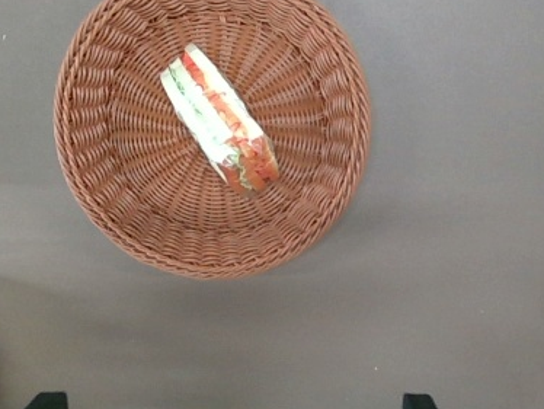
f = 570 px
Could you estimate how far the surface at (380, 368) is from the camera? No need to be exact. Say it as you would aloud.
Six hundred thirty-three millimetres
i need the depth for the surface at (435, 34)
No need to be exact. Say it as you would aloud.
Five hundred sixty millimetres
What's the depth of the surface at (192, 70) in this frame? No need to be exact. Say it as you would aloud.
Five hundred twenty-six millimetres
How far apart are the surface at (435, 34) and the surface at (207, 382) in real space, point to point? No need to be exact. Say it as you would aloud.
Four hundred forty-nine millimetres
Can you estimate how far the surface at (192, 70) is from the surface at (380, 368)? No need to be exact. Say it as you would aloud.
Three hundred eighty-three millimetres
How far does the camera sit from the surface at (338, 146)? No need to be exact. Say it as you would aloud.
Five hundred forty-nine millimetres
